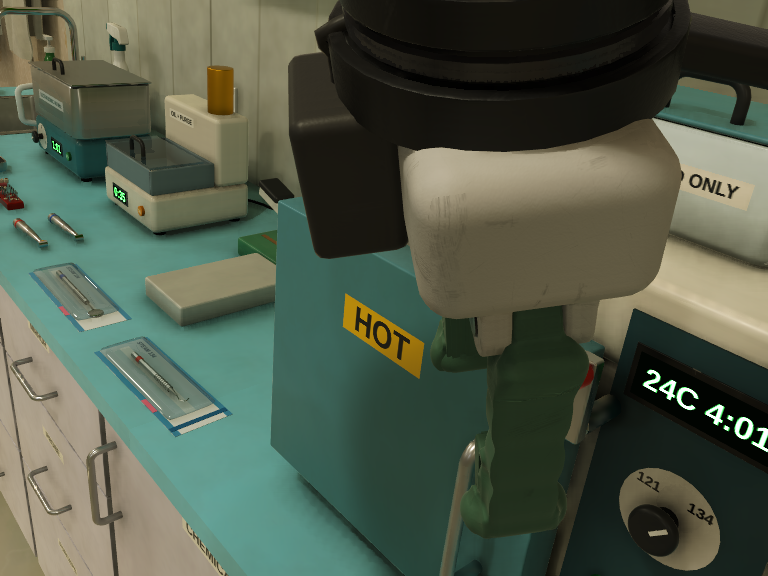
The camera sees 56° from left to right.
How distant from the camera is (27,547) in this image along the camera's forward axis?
174.7cm

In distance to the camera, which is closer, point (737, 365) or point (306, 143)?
point (306, 143)

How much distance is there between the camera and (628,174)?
120 mm

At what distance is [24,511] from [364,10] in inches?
68.44

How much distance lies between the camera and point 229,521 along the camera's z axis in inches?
27.72

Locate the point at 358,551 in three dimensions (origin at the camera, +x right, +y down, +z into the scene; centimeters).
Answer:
(-2.4, 25.2, 68.5)

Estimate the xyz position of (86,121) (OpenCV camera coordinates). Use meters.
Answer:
(-0.616, -0.345, 1.485)

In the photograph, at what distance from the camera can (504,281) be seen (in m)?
0.131

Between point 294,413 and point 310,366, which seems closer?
point 310,366

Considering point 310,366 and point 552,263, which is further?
point 310,366

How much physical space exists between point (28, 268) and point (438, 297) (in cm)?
117.3

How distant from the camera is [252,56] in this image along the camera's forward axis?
1.528m

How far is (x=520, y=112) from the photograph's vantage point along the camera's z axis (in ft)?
0.386

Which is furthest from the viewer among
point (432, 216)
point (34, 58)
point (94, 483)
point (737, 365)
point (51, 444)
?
point (34, 58)

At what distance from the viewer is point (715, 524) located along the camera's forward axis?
0.400 metres

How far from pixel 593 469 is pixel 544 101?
0.386 metres

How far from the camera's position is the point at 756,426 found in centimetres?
36.8

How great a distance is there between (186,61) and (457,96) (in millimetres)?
1787

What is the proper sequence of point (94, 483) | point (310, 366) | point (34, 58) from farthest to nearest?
point (34, 58) → point (94, 483) → point (310, 366)

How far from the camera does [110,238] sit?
1.290m

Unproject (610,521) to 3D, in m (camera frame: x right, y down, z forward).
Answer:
(0.144, 0.149, 0.456)

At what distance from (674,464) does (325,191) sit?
1.120 ft
